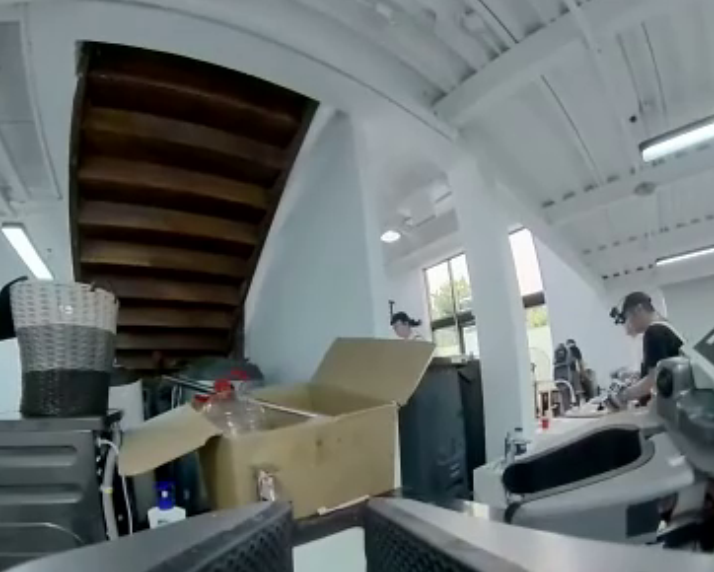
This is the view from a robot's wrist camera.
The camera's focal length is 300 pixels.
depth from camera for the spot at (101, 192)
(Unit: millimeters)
1432 mm.
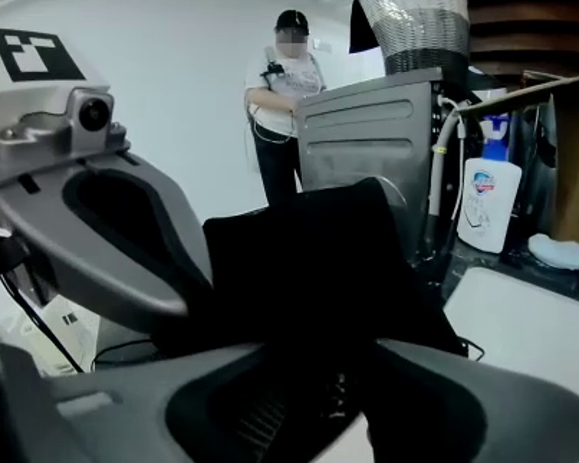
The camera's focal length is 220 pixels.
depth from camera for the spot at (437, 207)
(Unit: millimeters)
447 mm.
